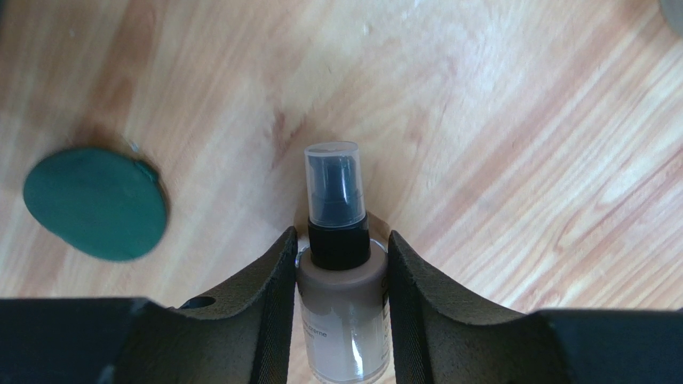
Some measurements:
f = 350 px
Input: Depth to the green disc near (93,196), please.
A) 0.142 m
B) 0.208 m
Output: A)
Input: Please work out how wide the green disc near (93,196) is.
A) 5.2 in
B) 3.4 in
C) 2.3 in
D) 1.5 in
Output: C)
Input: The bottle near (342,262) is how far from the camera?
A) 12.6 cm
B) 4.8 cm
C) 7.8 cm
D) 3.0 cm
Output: A)
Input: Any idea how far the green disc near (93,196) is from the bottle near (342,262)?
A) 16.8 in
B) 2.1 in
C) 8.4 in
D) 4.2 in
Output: D)
